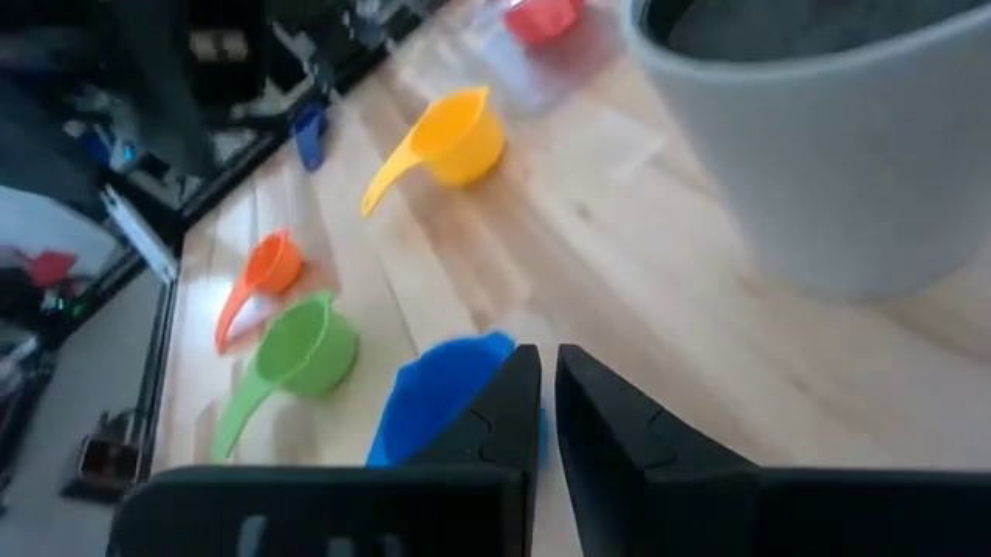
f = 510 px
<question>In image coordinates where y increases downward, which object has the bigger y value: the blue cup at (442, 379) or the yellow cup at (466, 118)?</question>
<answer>The blue cup.</answer>
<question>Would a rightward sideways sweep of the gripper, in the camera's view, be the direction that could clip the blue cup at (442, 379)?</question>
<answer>No.</answer>
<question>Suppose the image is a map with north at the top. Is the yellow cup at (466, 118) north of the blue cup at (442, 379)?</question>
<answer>Yes.</answer>
